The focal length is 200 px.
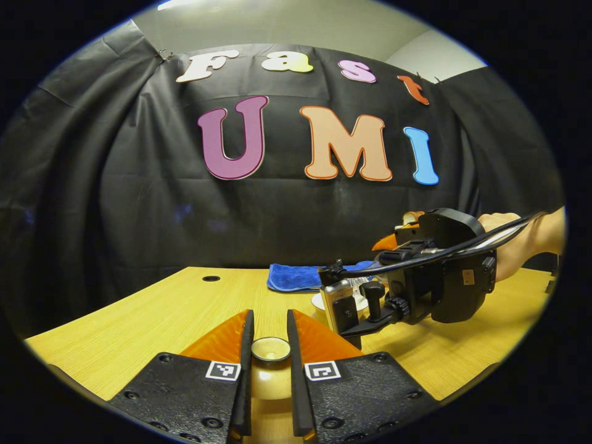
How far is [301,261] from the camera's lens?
660 millimetres

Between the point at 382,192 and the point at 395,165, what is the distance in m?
0.136

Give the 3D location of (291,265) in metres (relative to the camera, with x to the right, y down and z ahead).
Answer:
(-0.014, 0.166, 0.657)

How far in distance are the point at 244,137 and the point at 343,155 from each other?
32.3cm

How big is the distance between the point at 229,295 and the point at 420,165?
828mm

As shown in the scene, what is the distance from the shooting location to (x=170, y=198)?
1.907 feet

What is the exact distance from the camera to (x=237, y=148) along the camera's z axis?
0.566m

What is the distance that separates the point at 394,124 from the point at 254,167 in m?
0.595

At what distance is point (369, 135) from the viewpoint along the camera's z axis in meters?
0.628

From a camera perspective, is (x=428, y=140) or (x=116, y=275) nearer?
(x=116, y=275)

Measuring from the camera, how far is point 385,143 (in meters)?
0.644

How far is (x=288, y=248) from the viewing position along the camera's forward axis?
2.134 feet

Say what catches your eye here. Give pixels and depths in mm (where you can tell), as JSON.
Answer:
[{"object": "table", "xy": [172, 315], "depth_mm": 255}, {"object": "teacup lid", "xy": [271, 349]}, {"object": "folded blue cloth", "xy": [296, 276], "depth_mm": 454}]

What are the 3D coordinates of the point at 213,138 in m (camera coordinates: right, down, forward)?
(-0.268, -0.319, 0.569)

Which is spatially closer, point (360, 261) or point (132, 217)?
point (132, 217)

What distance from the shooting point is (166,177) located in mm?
569

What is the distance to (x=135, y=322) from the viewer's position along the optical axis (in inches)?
7.64

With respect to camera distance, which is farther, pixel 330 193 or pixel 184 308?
pixel 330 193
